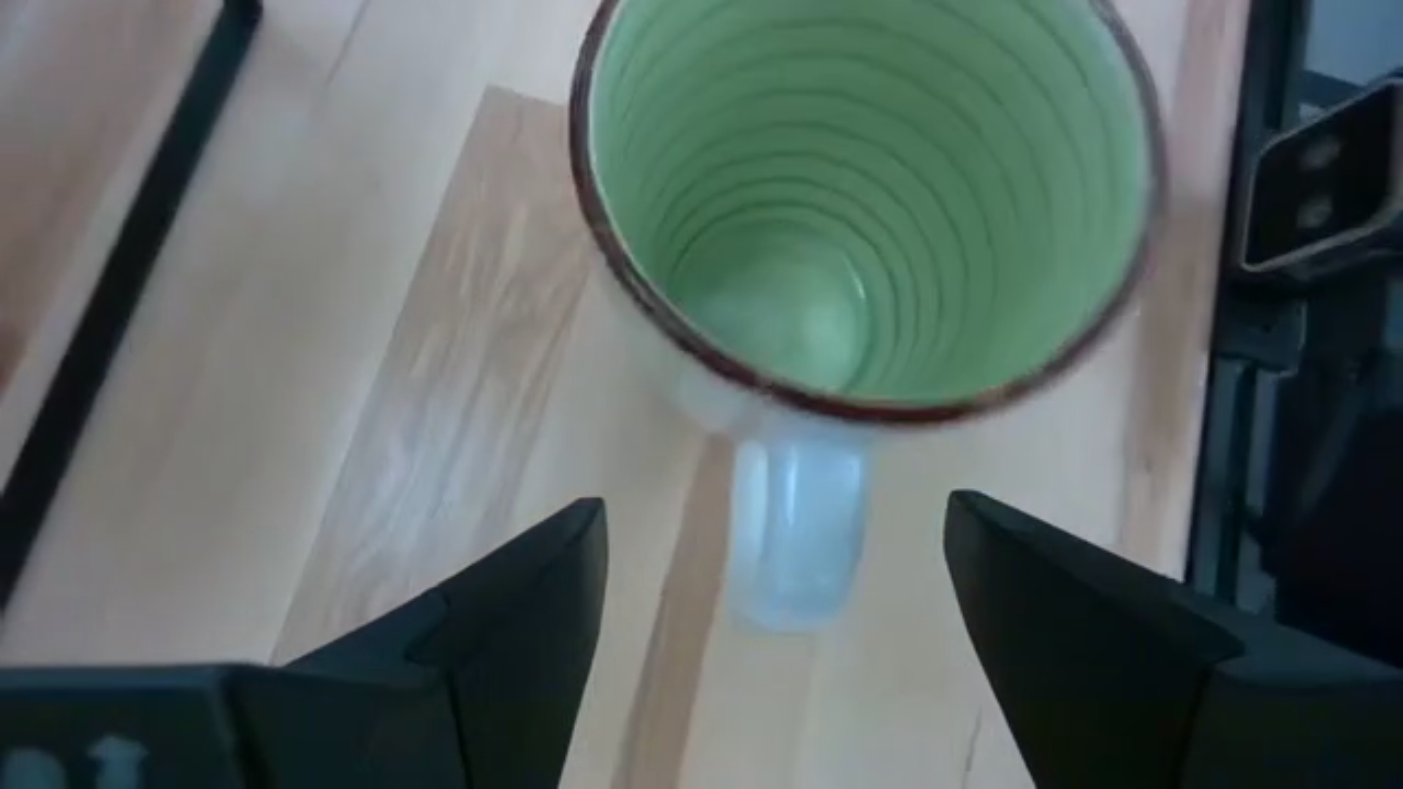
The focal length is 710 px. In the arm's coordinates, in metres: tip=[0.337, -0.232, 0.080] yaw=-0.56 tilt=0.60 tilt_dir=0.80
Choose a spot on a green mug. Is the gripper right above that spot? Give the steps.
Green mug: pixel (864, 264)
Spot straight below the gripper: (702, 546)
Offset right in the image ~ 0.038 m
Offset up in the image ~ 0.070 m
Image right, in the arm's axes = (cos(yaw), sin(yaw)) = (cos(-0.56), sin(-0.56)) = (0.847, -0.531)
Image up, in the arm's axes = (-sin(yaw), cos(yaw)) = (0.531, 0.847)
Move = offset right * image right + offset up * image up = 0.038 * (0.847, -0.531) + 0.070 * (0.531, 0.847) = (0.069, 0.039) m
Goal = tip + move = (0.337, -0.232) + (0.069, 0.039) = (0.406, -0.193) m
Length of the move = sqrt(0.069**2 + 0.039**2) = 0.079 m
Lined up (within 0.02 m)? 0.079 >= 0.02, so no
